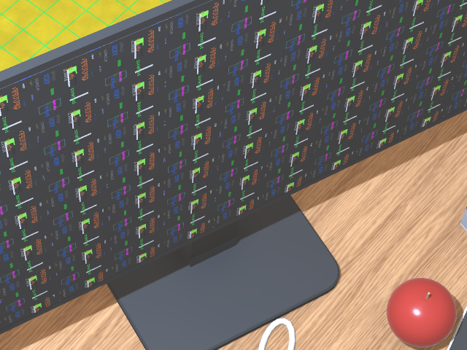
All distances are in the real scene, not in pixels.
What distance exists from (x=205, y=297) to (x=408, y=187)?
263 mm

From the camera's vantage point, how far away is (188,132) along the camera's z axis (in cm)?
112.4

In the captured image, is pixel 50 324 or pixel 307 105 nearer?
pixel 307 105

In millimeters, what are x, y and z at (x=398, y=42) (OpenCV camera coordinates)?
(150, -120, 1198)

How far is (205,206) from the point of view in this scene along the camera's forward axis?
4.102 ft

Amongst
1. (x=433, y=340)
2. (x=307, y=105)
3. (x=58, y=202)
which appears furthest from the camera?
(x=433, y=340)

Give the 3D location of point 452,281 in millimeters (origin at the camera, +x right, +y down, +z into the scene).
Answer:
(229, 111, 1382)

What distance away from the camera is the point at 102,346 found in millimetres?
1323

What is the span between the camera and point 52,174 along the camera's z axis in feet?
3.484

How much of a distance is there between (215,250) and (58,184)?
31.9 centimetres

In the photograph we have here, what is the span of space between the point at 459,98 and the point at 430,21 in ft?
0.607

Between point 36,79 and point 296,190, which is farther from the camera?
point 296,190

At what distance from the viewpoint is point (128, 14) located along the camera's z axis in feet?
7.847

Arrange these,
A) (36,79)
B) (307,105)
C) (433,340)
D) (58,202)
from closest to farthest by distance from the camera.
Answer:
(36,79) → (58,202) → (307,105) → (433,340)

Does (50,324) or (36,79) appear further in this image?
(50,324)

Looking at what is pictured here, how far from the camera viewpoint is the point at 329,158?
4.303 ft

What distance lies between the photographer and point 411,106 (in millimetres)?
1317

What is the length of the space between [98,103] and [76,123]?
2.4 cm

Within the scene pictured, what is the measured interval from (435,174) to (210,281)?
0.284 meters

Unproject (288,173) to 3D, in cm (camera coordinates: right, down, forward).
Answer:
(5.4, -0.1, 129.0)

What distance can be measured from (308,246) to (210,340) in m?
0.150

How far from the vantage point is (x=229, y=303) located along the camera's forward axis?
1.344 meters

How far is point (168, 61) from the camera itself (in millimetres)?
1022
